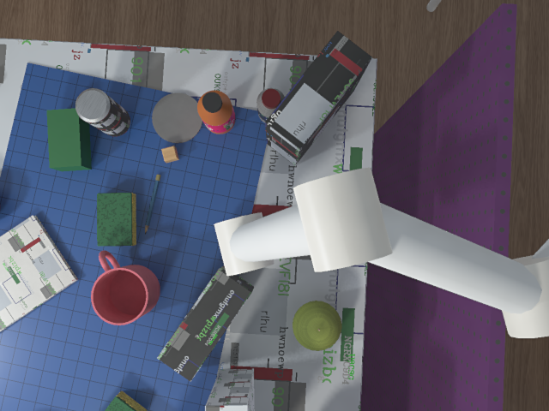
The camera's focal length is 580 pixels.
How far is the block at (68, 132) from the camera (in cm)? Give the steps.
Real size ~ 10.2 cm
Edges: (67, 109), (70, 171)
Apparent size = sqrt((70 - 67)**2 + (171 - 109)**2) = 62 px
Distance from the camera = focal length * real size / apparent size = 580 * 10.2 / 62 = 95.4 cm
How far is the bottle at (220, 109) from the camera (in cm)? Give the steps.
Real size ~ 5.4 cm
Edges: (201, 119), (232, 104)
Apparent size = sqrt((232 - 201)**2 + (119 - 104)**2) = 34 px
Distance from the camera = focal length * real size / apparent size = 580 * 5.4 / 34 = 92.1 cm
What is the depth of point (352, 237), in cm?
47.8
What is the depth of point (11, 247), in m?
0.989
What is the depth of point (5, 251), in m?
0.989
